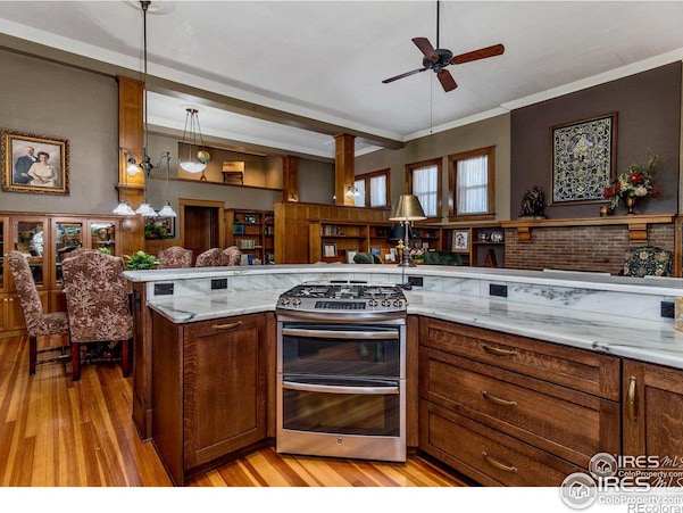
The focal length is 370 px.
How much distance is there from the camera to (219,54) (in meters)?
4.87

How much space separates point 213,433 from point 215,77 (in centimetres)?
542

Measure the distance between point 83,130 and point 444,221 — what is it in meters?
6.69

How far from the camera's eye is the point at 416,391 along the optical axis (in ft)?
6.33

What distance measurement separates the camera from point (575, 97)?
5.98 meters

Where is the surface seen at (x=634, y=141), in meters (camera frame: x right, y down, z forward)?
(4.26, -1.67, 5.38)

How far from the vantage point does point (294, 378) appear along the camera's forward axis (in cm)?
197

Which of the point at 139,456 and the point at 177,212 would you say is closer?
the point at 139,456

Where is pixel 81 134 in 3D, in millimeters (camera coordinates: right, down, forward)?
(-3477, -1623, 4823)

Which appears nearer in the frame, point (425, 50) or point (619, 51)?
point (425, 50)

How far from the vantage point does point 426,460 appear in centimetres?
198

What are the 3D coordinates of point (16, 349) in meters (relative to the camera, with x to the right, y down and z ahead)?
(-3.52, 1.01, 3.90)

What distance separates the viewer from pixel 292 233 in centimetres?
680

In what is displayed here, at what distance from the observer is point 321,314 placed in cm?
189

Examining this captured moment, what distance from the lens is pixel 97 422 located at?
2.37 meters

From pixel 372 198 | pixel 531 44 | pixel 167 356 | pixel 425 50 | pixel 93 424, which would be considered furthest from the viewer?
pixel 372 198

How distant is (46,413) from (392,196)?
8.08 m

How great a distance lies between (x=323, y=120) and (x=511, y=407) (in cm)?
674

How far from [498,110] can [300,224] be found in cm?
436

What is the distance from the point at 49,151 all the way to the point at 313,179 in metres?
6.60

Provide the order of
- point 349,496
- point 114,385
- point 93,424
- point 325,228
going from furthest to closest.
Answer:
point 325,228, point 114,385, point 93,424, point 349,496

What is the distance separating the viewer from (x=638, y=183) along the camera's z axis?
16.8 ft

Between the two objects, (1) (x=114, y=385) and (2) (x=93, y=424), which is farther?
(1) (x=114, y=385)
